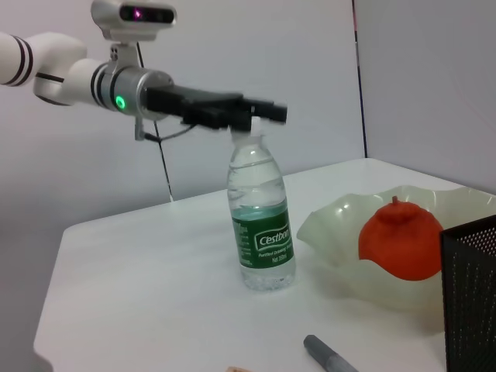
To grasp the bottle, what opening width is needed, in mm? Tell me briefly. Roughly 58 millimeters.
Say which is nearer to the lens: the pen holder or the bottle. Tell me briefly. Going with the pen holder.
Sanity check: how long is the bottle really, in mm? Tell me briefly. Roughly 162 millimeters at its longest.
